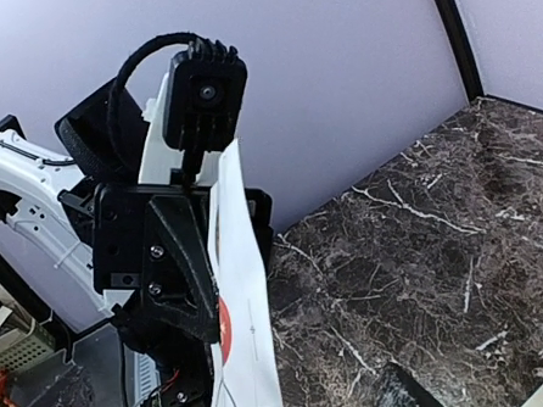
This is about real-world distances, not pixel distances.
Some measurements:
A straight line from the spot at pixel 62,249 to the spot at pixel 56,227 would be 1.2 in long.
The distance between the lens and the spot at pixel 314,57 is 27.8 in.
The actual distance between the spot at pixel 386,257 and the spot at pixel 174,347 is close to 13.0 in.
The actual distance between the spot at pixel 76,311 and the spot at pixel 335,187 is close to 22.8 in.
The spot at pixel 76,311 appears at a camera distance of 30.0 in.
